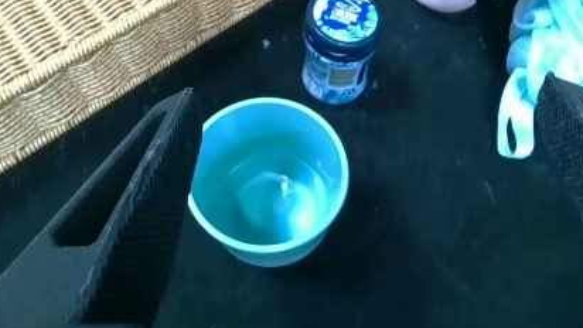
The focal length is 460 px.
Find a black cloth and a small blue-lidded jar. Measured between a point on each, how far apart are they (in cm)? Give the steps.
Black cloth: at (449, 276), depth ≈ 29.6 cm
Small blue-lidded jar: at (343, 28), depth ≈ 28.0 cm
Offset in the image plane ≈ 17.2 cm
Depth offset = 29.6 - 28.0 = 1.6 cm
Straight-line distance = √(offset in the image plane² + depth offset²) = √(17.2² + 1.6²) = 17.3 cm
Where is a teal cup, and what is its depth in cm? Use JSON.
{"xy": [273, 176], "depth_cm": 30.6}
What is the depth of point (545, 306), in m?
0.293
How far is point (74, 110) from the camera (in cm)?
31.0
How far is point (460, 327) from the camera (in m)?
0.283
